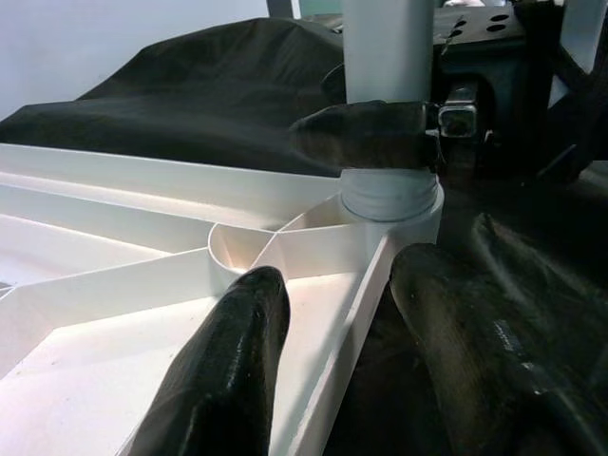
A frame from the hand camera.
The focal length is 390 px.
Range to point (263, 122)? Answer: 13.7 inches.
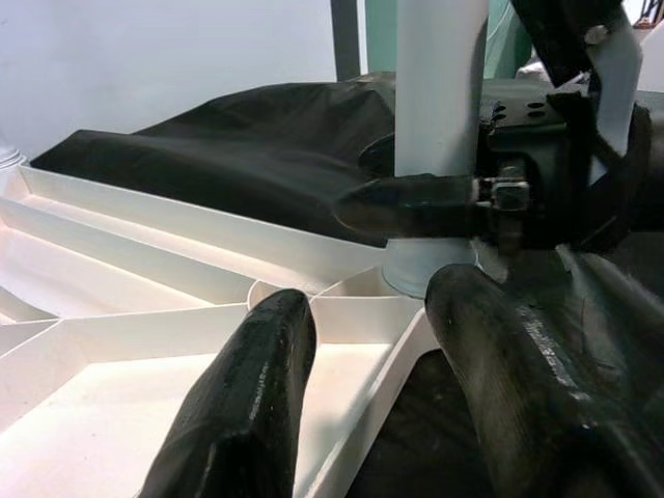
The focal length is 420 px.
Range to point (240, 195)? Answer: 14.3 inches.
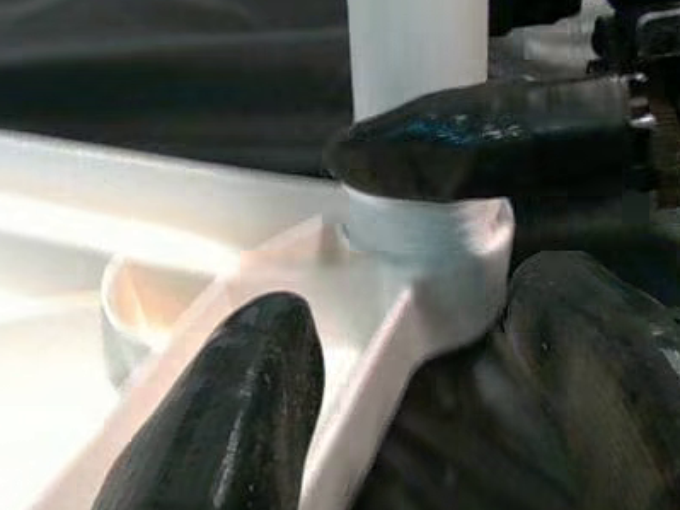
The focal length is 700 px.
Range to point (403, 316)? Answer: 7.4 inches.
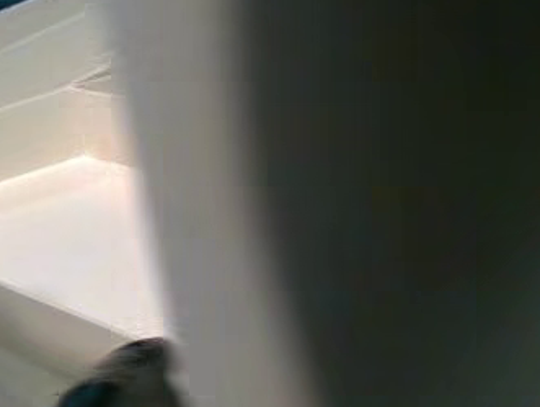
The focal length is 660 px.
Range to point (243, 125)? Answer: 3.0 inches.
